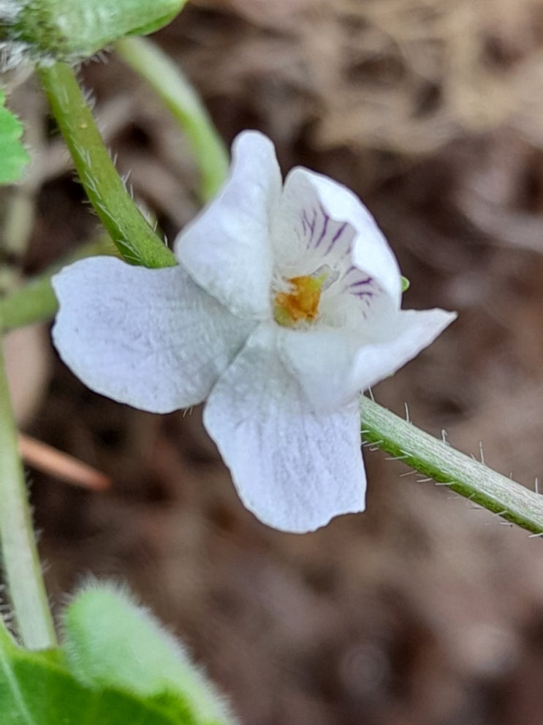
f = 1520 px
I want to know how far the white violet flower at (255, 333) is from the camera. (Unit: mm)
Around 68 mm.
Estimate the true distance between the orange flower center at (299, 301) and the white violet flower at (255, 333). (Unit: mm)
My estimate is 3 mm.
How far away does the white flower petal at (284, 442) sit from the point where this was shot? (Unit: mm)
It's about 67 mm away.
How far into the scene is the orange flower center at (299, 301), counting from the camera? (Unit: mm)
The depth is 70 mm.
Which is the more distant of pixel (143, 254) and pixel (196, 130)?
Pixel (196, 130), by depth.
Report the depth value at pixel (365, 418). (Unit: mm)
67 mm.
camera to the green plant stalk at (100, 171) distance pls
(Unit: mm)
Maybe 73 mm.
